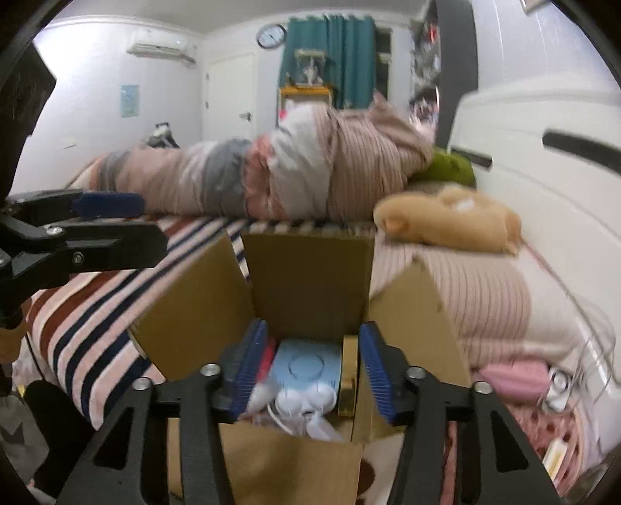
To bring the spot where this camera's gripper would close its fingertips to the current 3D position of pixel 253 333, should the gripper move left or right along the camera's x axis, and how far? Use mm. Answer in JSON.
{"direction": "left", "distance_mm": 27}

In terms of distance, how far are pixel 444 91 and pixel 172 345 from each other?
160.7 centimetres

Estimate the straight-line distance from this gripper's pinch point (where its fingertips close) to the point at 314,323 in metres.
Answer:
0.149

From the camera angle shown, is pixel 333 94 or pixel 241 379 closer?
pixel 241 379

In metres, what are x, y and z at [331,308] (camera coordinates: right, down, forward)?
(0.023, 0.048, 0.258)

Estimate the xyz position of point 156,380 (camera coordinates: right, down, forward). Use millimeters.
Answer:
(-205, 155, 244)

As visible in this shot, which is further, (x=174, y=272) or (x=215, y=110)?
(x=215, y=110)

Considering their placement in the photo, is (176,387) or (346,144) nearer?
(176,387)

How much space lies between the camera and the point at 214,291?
8.19 inches

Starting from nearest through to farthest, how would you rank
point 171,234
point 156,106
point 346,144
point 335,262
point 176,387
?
point 176,387, point 335,262, point 346,144, point 171,234, point 156,106

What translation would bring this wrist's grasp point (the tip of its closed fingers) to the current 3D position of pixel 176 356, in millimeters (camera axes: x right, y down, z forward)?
(-99, 31, 18)

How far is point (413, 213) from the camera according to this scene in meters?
0.410

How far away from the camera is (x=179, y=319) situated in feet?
0.519

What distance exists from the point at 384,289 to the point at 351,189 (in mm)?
446

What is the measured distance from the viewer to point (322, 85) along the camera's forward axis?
2.173m

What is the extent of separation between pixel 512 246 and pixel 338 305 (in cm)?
40.0

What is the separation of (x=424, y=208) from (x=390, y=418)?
422 millimetres

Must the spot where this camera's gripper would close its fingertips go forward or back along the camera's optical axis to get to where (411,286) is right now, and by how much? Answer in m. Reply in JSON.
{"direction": "forward", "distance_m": 0.058}

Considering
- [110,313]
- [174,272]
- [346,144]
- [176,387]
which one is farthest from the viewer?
[346,144]

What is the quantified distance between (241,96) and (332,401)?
139.67 inches

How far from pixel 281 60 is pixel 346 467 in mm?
3376

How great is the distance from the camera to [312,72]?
2.101 m

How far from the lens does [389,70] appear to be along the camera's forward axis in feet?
6.651

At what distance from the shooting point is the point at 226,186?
0.652 metres

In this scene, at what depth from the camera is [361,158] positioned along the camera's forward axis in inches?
21.66

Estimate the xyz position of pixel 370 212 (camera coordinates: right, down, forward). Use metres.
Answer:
(0.176, -0.152, 0.667)

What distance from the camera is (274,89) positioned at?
247.0 centimetres
